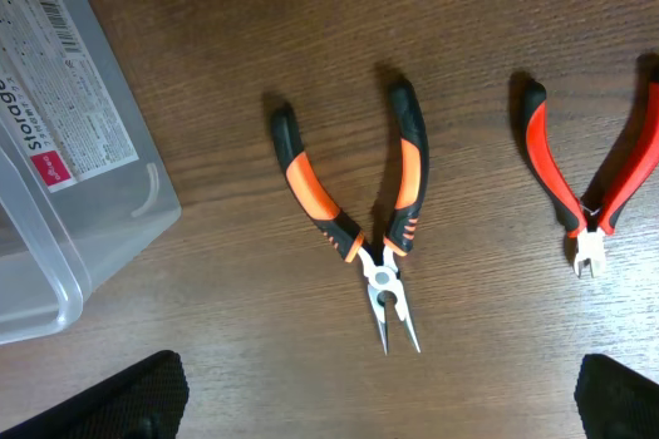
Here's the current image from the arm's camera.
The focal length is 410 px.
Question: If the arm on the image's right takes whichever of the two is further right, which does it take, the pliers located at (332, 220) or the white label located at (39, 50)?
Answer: the pliers

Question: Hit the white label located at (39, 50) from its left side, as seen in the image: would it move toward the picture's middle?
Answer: yes

